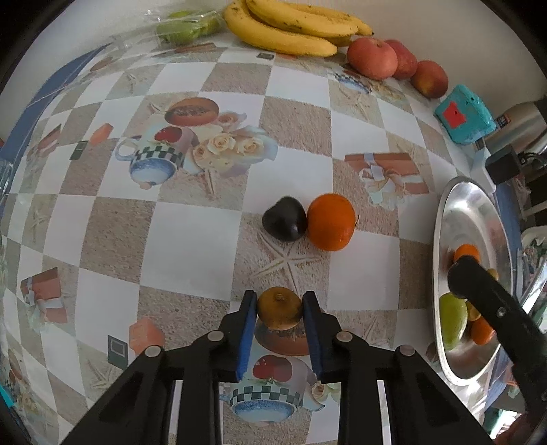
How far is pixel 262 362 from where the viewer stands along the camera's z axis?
12.3cm

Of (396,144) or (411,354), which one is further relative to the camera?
(396,144)

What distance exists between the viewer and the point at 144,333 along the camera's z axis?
0.373 feet

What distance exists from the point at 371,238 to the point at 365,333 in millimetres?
74

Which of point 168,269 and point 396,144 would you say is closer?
point 168,269

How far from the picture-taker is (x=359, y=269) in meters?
0.148

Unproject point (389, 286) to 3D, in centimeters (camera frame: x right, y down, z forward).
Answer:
(9.0, 3.7, 14.9)

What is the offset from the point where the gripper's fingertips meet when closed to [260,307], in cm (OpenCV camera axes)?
(-0.9, 0.3, -1.7)

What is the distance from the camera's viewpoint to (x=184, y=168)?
14.3 centimetres

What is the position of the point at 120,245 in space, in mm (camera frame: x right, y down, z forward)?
(-115, 3, 123)

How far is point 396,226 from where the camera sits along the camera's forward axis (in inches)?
6.37

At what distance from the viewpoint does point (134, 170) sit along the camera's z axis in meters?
0.136

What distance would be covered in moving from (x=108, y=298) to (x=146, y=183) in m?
0.092

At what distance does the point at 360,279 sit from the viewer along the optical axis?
146mm

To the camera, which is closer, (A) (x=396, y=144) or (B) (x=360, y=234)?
(B) (x=360, y=234)

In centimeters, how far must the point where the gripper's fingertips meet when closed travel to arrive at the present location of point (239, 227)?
5.2

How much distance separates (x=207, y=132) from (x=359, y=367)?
0.185 meters

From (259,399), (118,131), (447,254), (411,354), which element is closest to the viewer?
(411,354)

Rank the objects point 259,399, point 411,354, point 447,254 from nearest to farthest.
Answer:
point 411,354, point 259,399, point 447,254

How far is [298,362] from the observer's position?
0.126m

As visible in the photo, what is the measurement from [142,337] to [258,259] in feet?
0.330

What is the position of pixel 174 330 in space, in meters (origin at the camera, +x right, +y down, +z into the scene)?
(-0.068, 0.059, 0.119)

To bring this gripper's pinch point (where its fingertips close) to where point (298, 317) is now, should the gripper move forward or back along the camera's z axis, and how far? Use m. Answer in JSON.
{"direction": "back", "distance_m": 0.019}

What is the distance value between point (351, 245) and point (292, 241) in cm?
4.9

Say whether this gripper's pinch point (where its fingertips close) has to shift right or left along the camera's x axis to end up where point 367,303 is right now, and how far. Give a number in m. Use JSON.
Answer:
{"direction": "right", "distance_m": 0.068}

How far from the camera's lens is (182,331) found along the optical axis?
0.391 ft

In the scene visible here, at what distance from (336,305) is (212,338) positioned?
0.308 feet
